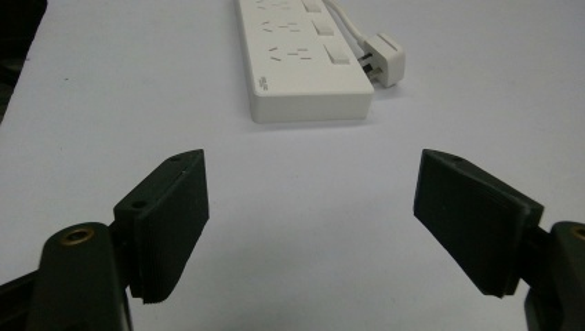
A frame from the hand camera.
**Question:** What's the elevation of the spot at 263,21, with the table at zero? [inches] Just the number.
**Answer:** 0.9

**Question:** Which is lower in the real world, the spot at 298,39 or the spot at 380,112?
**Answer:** spot at 380,112

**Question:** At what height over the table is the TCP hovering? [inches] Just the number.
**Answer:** 2.2

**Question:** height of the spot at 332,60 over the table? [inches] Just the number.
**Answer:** 1.0

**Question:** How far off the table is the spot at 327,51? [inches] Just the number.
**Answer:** 1.0

